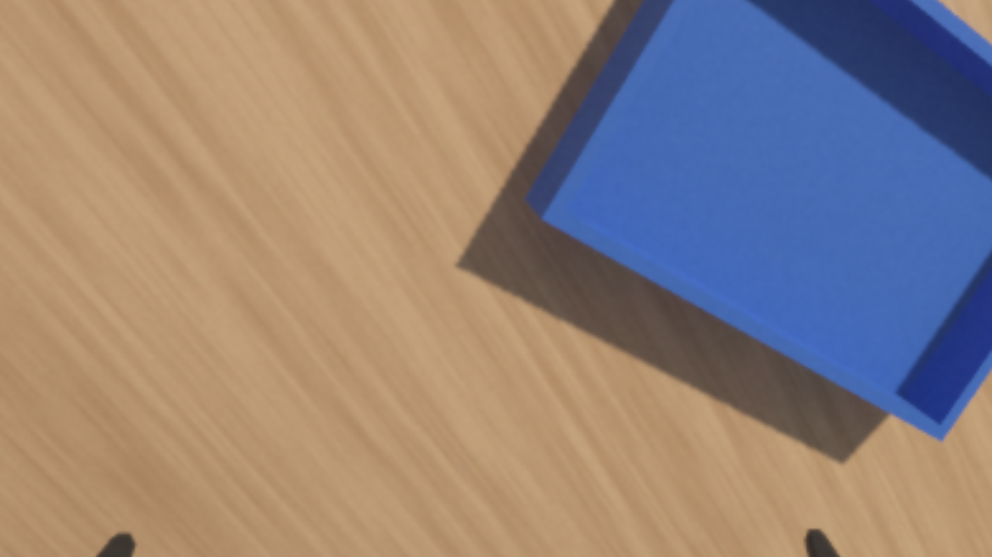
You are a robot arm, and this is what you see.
How far should you strafe to line up with the tray located at (x=827, y=156)? In centimeters, please. No need to be exact. Say it as you would aloud.
Right seven centimetres.
How far to go forward till I'm level with the tray located at (x=827, y=156)? In centimeters, please. No need to be exact. Say it as you would aloud.
Seven centimetres.
